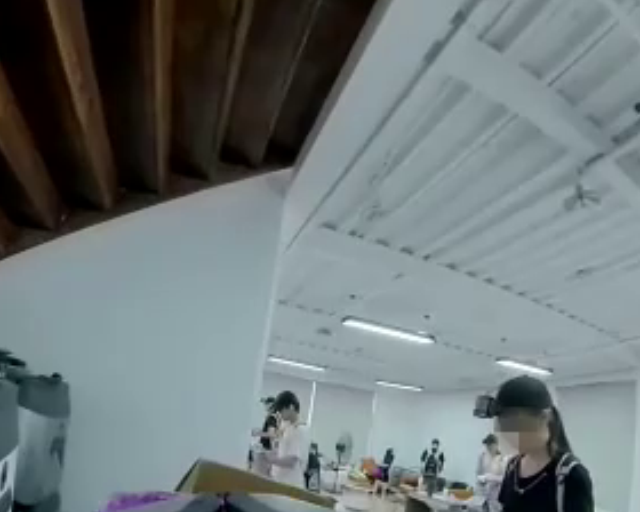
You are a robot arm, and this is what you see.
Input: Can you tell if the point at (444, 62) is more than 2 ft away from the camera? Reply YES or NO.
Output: YES
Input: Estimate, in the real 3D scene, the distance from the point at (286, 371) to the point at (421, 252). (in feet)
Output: 9.0 ft
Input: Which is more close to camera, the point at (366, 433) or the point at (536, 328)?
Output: the point at (536, 328)
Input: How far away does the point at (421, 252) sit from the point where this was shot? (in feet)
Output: 10.0 ft
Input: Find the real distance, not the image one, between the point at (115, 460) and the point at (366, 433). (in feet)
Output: 14.9 ft
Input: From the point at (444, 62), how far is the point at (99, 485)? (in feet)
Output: 7.3 ft
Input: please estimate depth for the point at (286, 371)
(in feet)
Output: 15.7 ft
